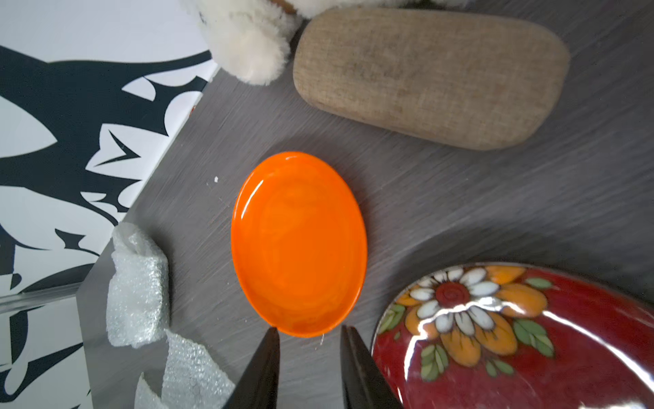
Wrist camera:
- fingertip distance (the orange dinner plate @ (x=299, y=243)): 13 centimeters
- wrist-cam vertical offset from the tool axis to the tan wooden brush @ (x=432, y=78): Up 9 centimeters
- jaws-to-red floral plate @ (x=531, y=336) translation: Right 11 centimeters, down 3 centimeters and forward 2 centimeters
- the tan wooden brush @ (x=432, y=78) left-right offset from the gripper axis: Right 6 centimeters
- fingertip plane to the tan wooden brush @ (x=432, y=78): 8 centimeters
